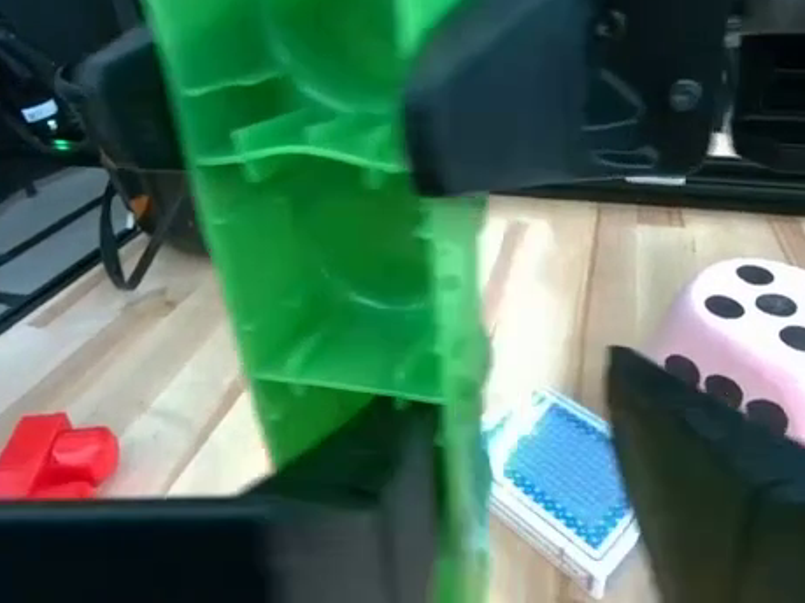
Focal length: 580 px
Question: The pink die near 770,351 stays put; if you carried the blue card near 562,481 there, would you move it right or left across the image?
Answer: right

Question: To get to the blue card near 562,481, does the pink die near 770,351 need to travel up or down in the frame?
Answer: down

